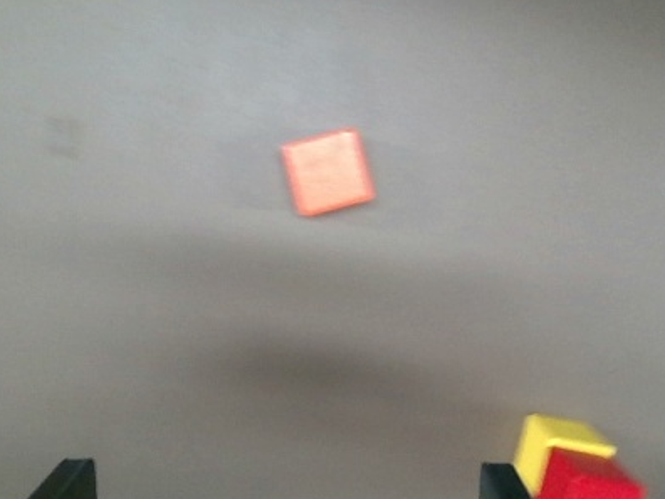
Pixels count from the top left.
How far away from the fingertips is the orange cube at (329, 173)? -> About 29.3 cm straight-line.
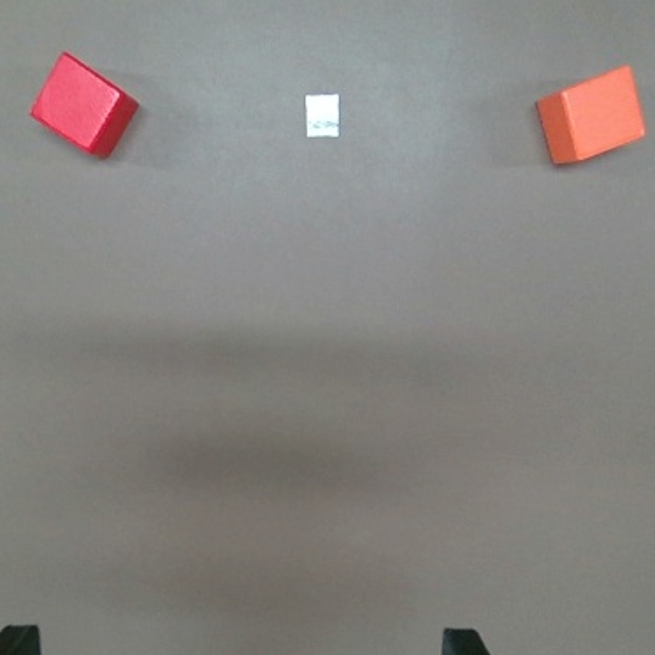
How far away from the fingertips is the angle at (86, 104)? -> About 41.4 cm straight-line.
